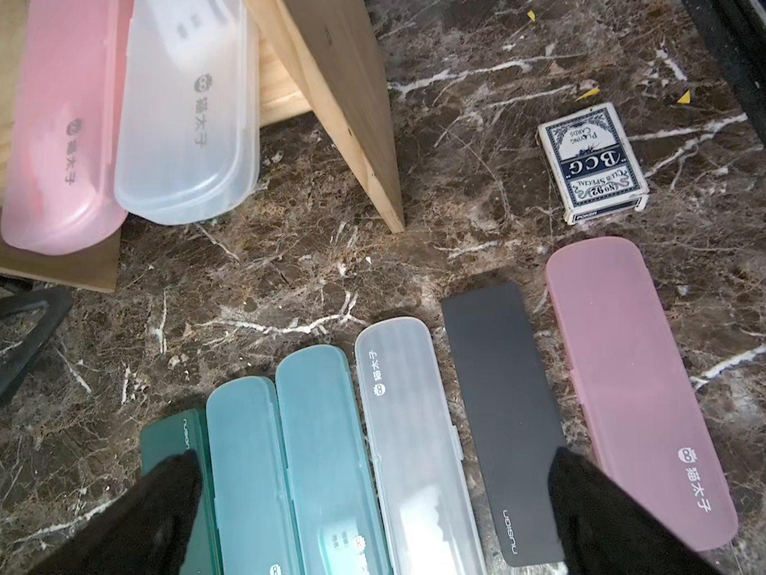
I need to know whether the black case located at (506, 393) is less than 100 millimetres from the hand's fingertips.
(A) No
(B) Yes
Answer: (A)
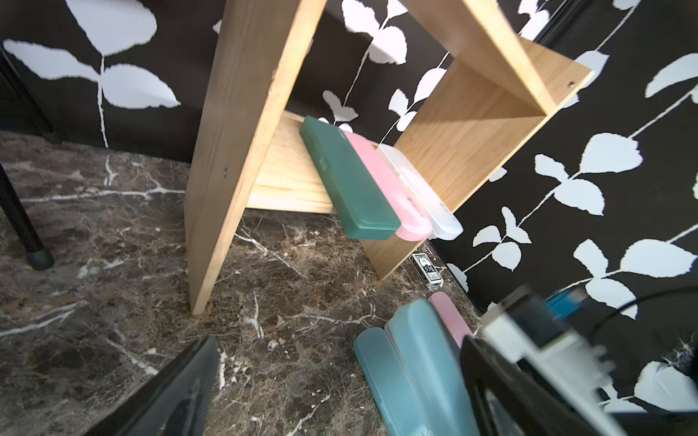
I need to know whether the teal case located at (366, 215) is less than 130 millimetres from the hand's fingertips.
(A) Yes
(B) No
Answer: (B)
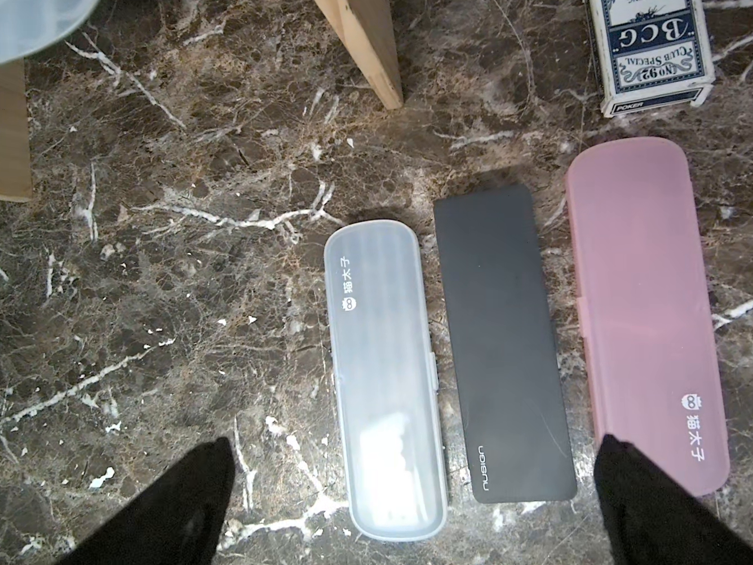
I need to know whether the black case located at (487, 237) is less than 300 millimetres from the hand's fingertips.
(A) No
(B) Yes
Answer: (B)
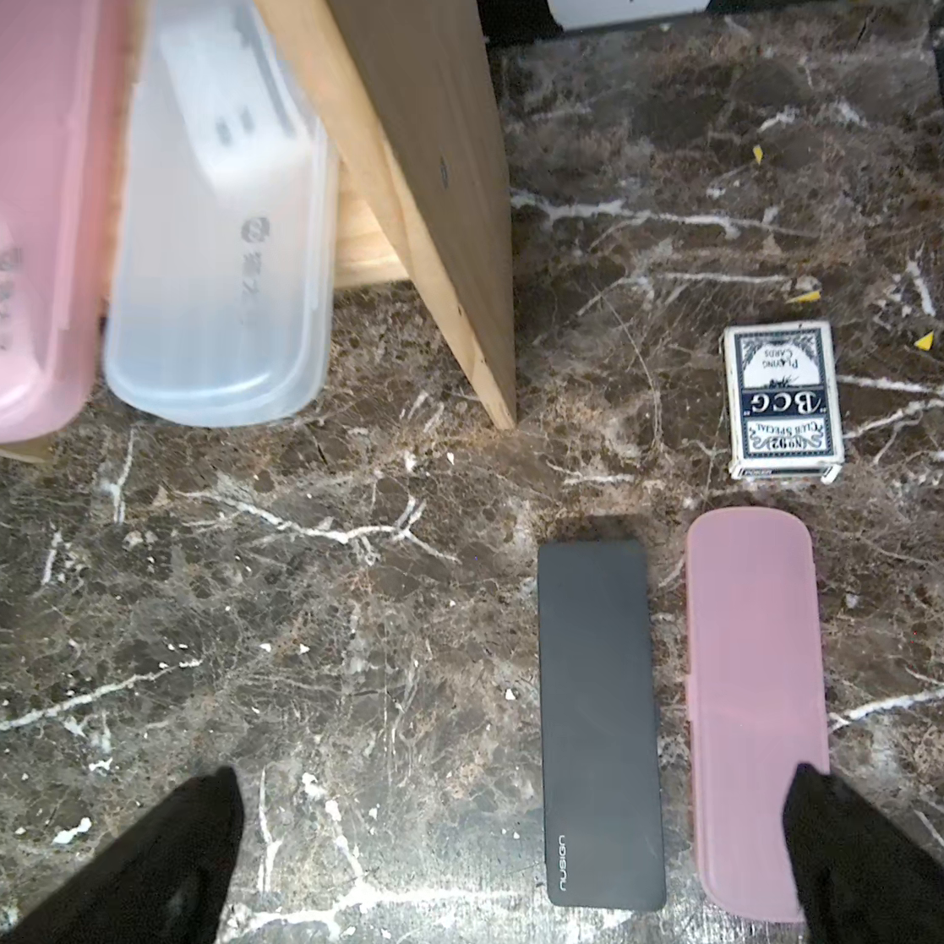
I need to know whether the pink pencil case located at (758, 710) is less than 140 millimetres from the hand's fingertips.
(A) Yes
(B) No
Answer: (B)
